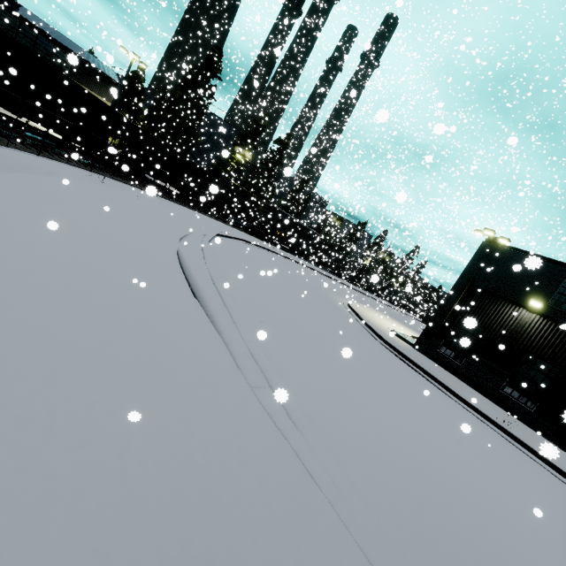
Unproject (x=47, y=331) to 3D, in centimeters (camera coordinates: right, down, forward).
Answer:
(-277, 57, 333)

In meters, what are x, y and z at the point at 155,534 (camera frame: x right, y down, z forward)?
(-0.93, 1.84, 2.07)

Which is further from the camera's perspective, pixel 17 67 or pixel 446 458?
pixel 17 67

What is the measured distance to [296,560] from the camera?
2.42m

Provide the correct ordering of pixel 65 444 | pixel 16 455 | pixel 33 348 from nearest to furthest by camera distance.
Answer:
pixel 16 455 < pixel 65 444 < pixel 33 348

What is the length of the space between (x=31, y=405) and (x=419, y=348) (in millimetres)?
19002

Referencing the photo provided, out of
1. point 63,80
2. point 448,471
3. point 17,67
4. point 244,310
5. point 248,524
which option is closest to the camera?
point 248,524

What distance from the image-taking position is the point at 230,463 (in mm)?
2961

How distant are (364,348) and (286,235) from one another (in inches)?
1233

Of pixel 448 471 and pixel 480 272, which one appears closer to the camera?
pixel 448 471

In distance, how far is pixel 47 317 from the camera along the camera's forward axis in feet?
11.6

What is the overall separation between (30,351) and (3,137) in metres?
15.6

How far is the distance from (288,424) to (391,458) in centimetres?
256

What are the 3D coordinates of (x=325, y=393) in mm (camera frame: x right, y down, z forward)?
(955, 2451, 6301)

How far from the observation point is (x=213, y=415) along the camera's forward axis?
348cm

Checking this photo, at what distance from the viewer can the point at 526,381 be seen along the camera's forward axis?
14.3m

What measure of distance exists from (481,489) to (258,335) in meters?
5.97

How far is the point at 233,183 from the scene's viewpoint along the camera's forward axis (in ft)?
124

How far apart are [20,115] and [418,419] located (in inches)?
1021

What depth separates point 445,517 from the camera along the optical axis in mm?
4445

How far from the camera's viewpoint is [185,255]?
32.1 ft

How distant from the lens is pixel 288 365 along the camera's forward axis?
6609mm

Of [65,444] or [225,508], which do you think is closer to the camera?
[65,444]
